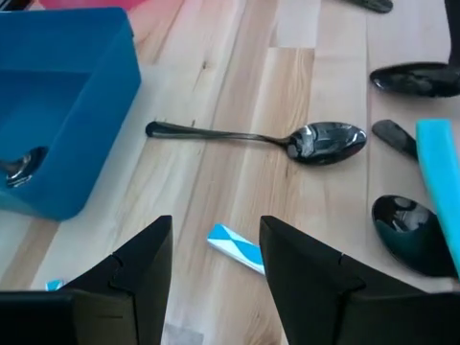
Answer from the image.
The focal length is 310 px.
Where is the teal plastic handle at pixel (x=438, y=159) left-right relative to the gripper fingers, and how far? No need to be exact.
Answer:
I'd say 0.15 metres right.
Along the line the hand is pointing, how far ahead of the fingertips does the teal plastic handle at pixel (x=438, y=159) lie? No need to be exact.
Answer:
Roughly 0.09 metres.
